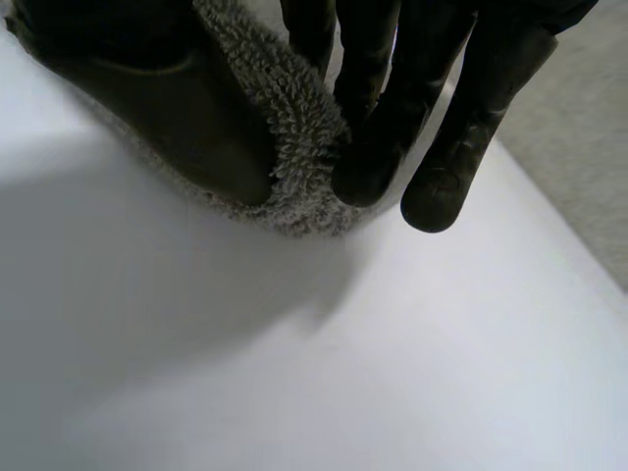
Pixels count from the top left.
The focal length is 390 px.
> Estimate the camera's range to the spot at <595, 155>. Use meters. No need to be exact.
It's roughly 0.52 meters from the lens.
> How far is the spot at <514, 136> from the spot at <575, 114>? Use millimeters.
It comes to 78 millimeters.
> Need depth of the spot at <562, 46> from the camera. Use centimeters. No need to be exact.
Depth: 51 centimeters.
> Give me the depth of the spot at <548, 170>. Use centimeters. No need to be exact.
Estimated at 56 centimeters.
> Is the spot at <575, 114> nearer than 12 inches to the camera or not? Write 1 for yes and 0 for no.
0
